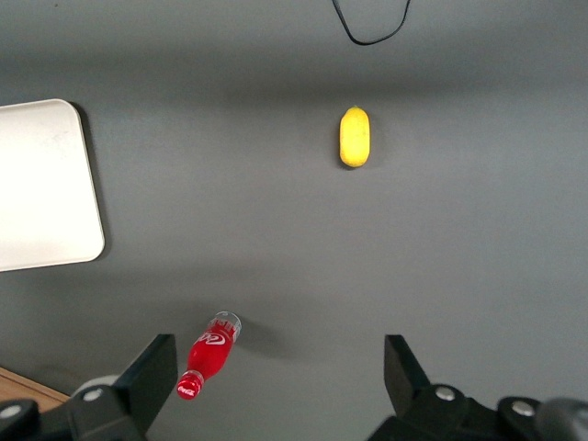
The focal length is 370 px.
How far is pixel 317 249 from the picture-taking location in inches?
23.23

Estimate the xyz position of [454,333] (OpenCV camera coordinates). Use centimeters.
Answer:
(25.6, 19.1, 60.7)

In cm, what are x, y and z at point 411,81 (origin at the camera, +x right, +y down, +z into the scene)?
(16.8, -20.5, 55.0)

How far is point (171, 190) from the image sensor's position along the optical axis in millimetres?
583

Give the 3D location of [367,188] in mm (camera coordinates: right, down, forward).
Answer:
(107, -46, 573)

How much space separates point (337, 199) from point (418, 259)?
0.163 m

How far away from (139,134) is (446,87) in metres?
0.477

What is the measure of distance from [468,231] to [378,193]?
15.6cm

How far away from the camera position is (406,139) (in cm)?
56.2

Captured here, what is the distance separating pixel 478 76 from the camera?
0.547 metres

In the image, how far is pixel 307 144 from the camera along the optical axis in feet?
1.861

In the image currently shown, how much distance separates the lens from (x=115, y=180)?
58.5 centimetres

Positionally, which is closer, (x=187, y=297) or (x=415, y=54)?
(x=415, y=54)

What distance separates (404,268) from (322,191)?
18.4 cm

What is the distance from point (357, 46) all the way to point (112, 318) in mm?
589

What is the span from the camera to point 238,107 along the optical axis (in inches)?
22.11

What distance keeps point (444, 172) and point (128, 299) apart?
0.553m

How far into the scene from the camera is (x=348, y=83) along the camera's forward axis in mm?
553

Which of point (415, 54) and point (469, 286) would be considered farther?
point (469, 286)

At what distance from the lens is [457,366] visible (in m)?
0.618
